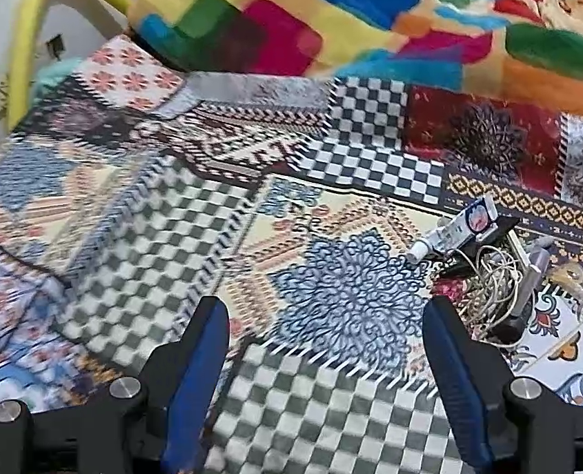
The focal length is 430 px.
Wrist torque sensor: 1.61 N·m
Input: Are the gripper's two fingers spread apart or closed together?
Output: The two fingers are spread apart.
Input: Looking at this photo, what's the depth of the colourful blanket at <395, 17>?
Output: Roughly 23.6 inches.
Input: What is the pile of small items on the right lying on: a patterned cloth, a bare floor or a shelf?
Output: Cloth
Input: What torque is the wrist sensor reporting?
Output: The wrist sensor is reporting a torque of 1.61 N·m.
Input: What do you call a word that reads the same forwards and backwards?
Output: A word that reads the same both ways is called a palindrome.
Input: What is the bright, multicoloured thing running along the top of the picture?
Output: It is a piece of soft fabric that looks like a blanket.
